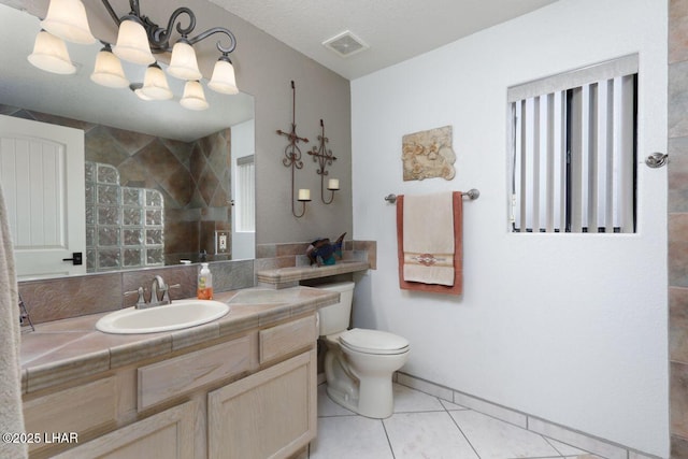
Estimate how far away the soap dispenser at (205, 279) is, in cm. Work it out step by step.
Endpoints: (205, 262), (205, 299)
Physical size ≈ 18.2 cm
Apparent size = 299 - 262 = 37 px
Focal length ≈ 310 px
Distance = focal length * physical size / apparent size = 310 * 18.2 / 37 = 152.5 cm
